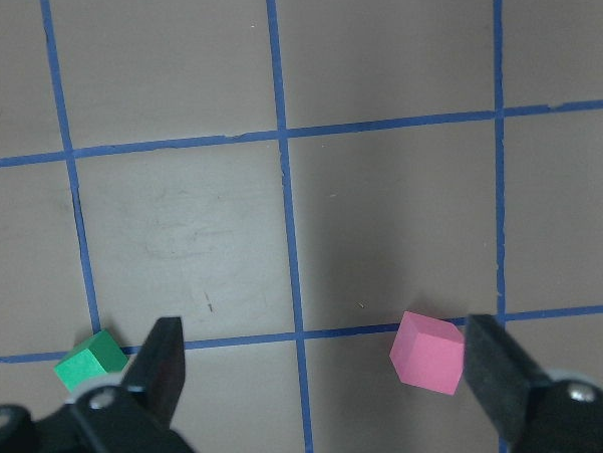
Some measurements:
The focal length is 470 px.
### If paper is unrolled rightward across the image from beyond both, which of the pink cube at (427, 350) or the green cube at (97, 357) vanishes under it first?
the green cube

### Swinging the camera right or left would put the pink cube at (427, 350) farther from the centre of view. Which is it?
left

